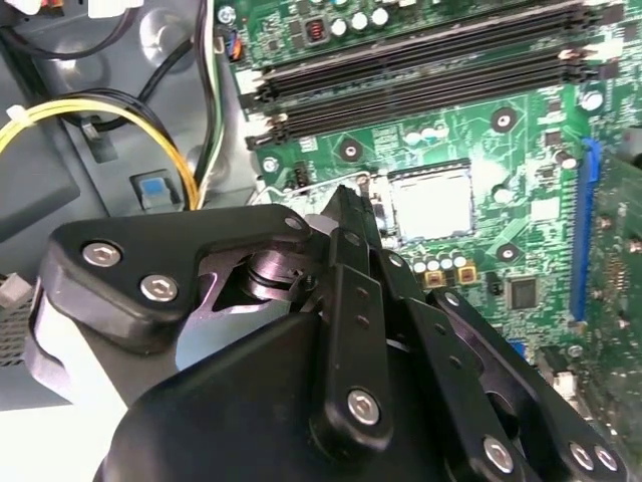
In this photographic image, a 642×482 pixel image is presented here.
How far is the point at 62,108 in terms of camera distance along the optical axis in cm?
14.7

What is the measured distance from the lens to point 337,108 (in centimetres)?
19.4

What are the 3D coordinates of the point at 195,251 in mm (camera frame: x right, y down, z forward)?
(-27, 3, 85)

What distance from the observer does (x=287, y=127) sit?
197 mm

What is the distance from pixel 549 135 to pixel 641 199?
5.2 centimetres

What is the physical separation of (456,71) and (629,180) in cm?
8.5

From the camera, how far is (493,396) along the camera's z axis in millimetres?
101

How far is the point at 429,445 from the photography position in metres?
0.070

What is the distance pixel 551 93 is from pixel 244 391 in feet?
0.634

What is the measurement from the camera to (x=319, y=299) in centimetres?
9.8

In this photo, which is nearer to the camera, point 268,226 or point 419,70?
point 268,226

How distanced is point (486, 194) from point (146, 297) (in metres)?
0.186

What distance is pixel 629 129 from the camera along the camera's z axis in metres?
0.164

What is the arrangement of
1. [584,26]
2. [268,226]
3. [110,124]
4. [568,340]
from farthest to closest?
[568,340] > [110,124] > [584,26] > [268,226]

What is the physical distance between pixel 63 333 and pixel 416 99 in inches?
6.68

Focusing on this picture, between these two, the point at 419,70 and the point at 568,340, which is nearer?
the point at 419,70

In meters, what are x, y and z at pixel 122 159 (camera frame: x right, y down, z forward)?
(-0.116, -0.047, 0.233)

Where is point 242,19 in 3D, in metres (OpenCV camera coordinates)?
(-0.036, -0.101, 0.182)

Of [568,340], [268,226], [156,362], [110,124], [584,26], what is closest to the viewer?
[156,362]

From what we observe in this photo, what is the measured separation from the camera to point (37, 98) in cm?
21.3

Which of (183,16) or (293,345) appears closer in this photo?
(293,345)

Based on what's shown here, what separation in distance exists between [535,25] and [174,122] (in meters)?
0.182

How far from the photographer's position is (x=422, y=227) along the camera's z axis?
0.216 m
